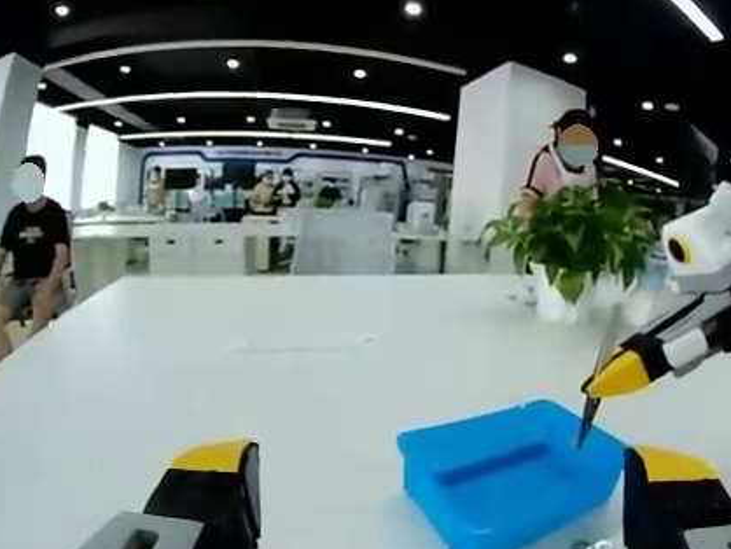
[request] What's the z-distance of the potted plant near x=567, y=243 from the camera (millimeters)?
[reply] Roughly 670 mm from the viewpoint.
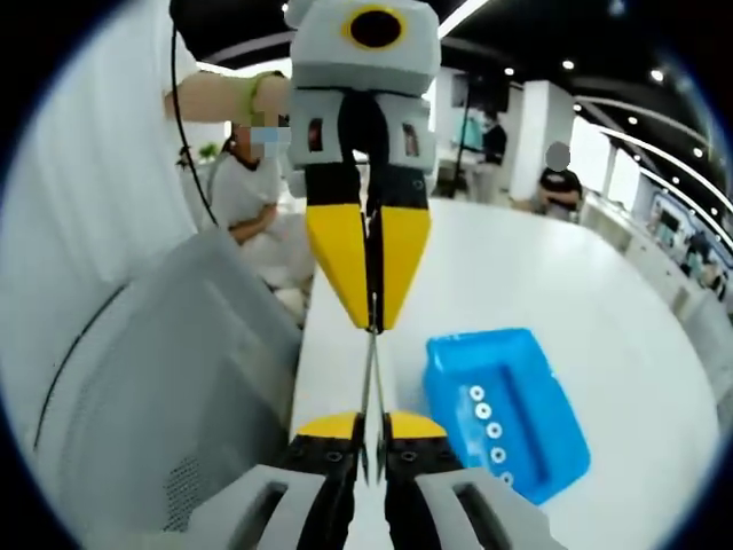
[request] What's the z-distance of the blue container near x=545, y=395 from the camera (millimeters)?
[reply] Roughly 172 mm from the viewpoint.
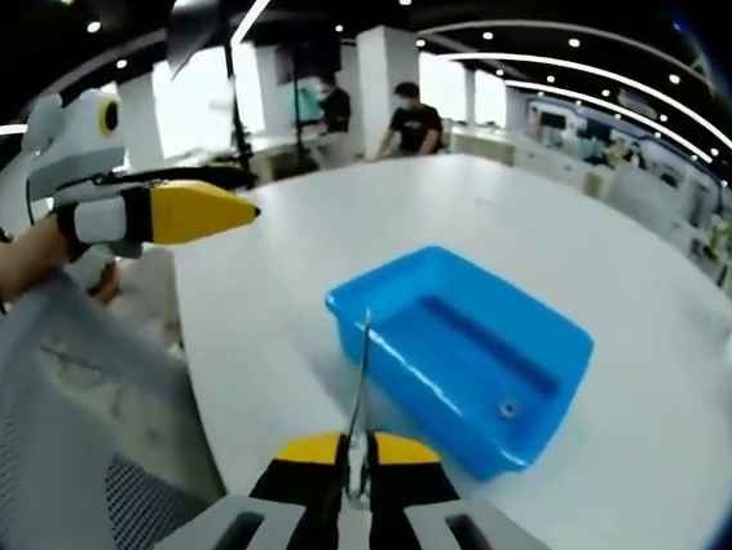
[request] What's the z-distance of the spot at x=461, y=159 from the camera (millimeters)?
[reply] Roughly 1002 mm from the viewpoint.
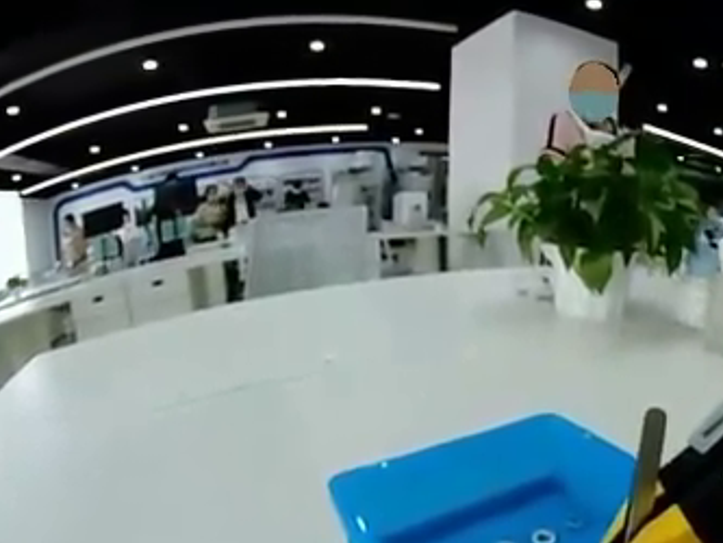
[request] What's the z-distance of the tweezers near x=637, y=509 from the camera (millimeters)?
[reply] Roughly 140 mm from the viewpoint.
